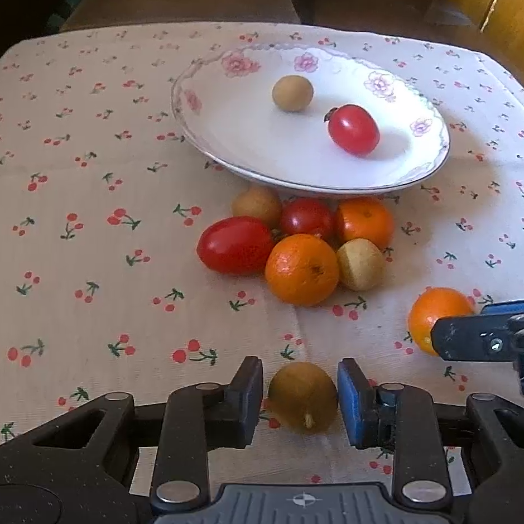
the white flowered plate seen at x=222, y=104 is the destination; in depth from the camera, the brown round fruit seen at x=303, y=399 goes farther
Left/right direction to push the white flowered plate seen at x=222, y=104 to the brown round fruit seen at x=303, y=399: right.
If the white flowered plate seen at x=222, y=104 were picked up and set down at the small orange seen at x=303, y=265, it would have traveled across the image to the right.
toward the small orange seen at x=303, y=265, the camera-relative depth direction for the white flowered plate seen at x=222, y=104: closer
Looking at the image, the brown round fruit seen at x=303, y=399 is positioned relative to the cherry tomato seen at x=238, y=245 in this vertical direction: down.
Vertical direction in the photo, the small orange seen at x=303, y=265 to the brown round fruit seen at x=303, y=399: down.
